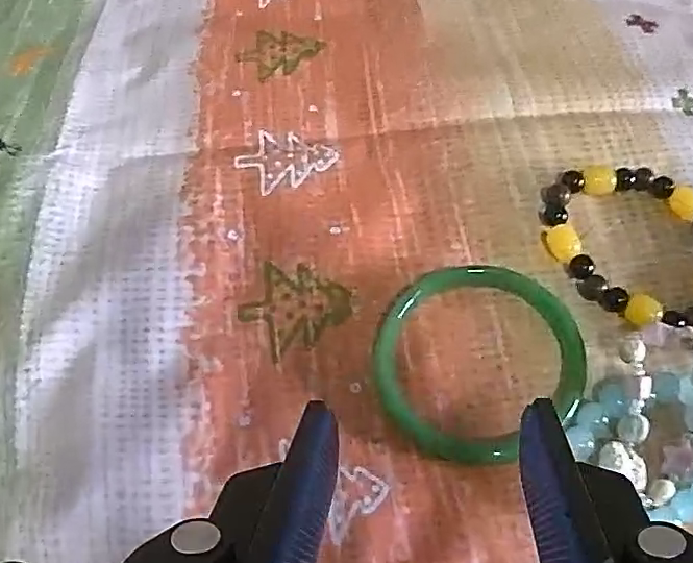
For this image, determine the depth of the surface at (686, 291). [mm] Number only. 223
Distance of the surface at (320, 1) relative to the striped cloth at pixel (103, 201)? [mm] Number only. 156
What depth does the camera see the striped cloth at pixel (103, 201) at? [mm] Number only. 249
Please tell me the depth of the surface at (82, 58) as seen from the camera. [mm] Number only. 297
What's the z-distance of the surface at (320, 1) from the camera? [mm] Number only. 314
